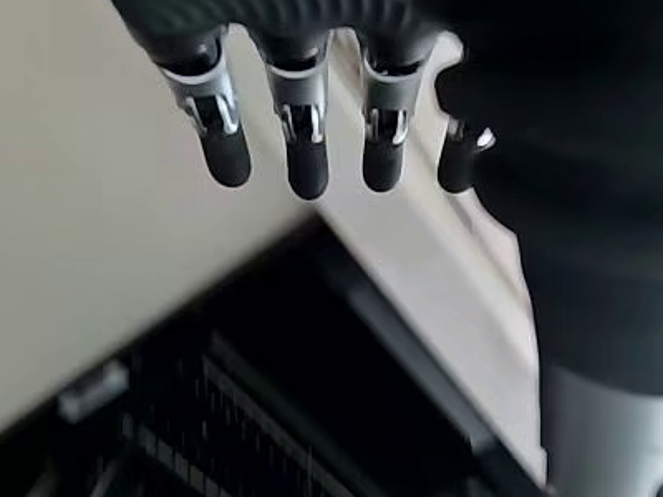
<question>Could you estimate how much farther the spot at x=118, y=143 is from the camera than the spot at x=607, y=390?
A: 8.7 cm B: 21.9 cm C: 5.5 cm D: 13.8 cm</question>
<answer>B</answer>
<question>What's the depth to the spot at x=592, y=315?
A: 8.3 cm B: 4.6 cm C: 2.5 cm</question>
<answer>A</answer>
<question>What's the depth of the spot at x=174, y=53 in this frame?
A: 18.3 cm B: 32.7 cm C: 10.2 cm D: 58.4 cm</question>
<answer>C</answer>
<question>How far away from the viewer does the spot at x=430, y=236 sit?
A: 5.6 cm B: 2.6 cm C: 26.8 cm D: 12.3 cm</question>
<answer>C</answer>
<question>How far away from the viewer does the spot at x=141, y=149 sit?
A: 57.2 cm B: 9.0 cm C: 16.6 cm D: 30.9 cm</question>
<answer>D</answer>
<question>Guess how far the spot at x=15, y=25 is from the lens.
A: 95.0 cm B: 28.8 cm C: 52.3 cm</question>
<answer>B</answer>
